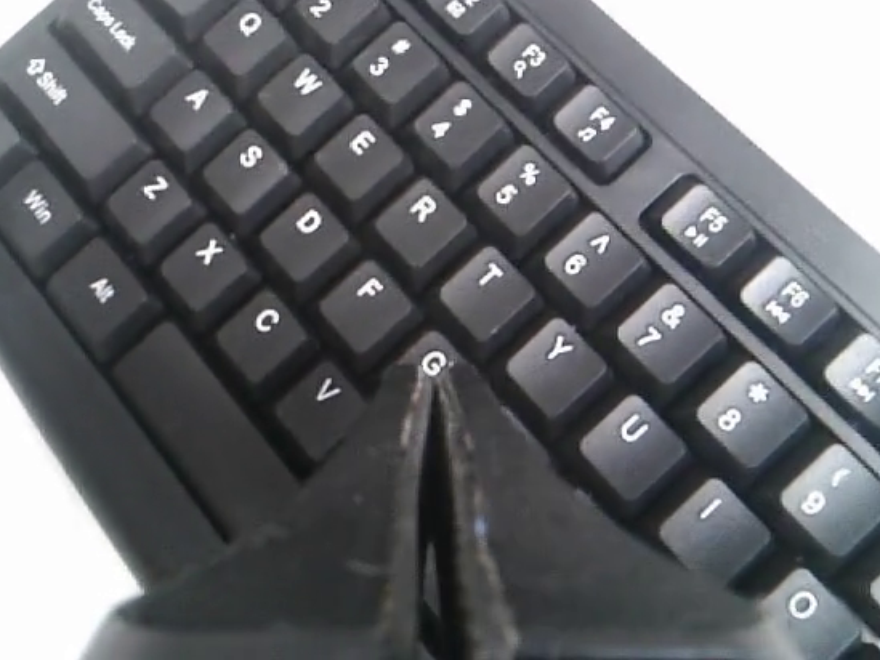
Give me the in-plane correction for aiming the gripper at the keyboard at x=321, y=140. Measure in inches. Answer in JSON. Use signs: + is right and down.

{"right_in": -0.9, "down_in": -1.4}

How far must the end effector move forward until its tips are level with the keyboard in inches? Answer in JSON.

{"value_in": 2.4}

